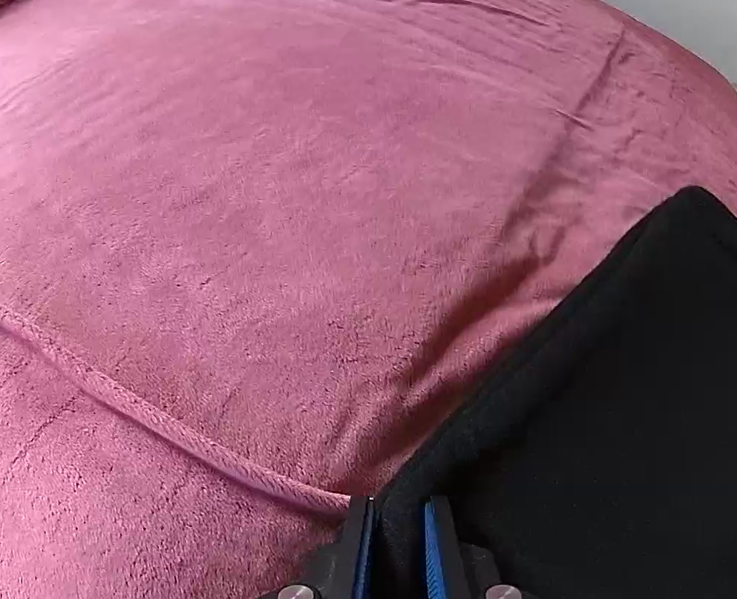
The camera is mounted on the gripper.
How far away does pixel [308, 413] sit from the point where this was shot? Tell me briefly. Somewhere near 14.4 cm.
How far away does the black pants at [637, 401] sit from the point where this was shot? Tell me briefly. Somewhere near 15.8 cm.
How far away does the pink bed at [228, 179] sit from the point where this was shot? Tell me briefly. Somewhere near 20.6 cm.
